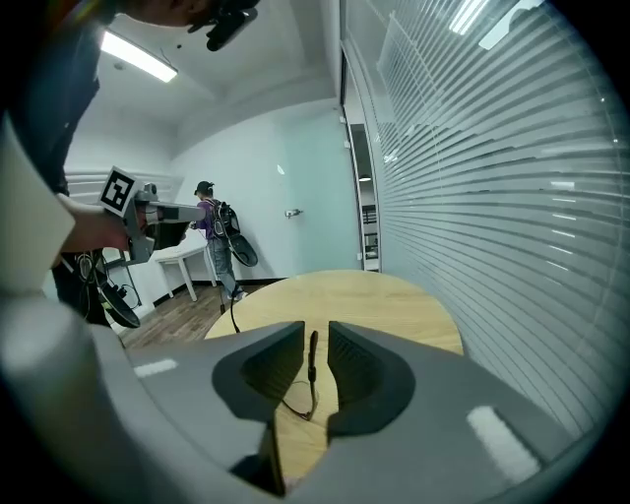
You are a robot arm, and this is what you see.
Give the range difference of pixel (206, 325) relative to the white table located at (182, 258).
About -41.1 cm.
